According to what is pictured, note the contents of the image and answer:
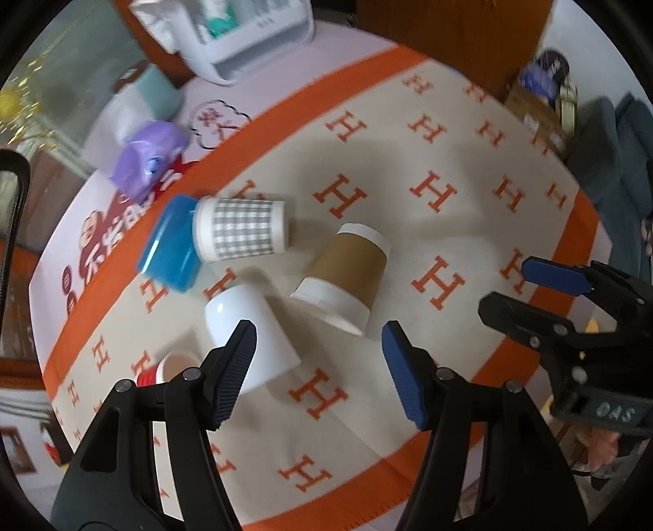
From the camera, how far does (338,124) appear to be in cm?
32.7

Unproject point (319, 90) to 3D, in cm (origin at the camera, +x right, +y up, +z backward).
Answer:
(-0.2, 28.0, -35.5)

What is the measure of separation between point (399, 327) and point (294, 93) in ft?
1.330

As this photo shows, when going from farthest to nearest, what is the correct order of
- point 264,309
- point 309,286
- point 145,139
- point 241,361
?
point 145,139 → point 264,309 → point 309,286 → point 241,361

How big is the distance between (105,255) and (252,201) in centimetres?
32.1

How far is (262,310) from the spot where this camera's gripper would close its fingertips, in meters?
0.111

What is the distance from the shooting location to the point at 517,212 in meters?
0.264

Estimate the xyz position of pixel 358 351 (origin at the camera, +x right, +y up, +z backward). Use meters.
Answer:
(0.039, -0.097, -0.245)

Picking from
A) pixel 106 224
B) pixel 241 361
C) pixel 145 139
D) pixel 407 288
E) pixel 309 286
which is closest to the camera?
pixel 241 361

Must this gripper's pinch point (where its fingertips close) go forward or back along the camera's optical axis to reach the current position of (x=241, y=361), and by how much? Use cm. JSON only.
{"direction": "back", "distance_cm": 3.1}

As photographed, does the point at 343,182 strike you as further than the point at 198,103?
No

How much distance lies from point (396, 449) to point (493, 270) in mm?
236

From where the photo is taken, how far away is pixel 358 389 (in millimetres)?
234

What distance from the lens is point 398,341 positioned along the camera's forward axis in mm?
101

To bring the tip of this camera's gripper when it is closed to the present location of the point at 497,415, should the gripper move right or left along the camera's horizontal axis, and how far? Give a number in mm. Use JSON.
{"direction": "right", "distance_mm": 60}

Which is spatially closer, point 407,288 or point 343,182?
point 407,288

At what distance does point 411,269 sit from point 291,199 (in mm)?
163

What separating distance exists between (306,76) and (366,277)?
0.390 meters

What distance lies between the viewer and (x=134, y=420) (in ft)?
0.164

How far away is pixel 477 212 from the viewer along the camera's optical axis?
271mm

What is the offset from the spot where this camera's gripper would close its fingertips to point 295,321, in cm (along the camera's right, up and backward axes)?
(-2.7, -3.3, -13.0)

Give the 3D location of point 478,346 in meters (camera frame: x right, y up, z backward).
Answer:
(0.177, -0.099, -0.229)

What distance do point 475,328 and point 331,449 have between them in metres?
0.208

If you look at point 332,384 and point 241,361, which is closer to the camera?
point 241,361

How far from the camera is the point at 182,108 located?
15.56 inches

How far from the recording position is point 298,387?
241 mm

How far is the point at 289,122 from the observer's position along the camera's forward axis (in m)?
0.338
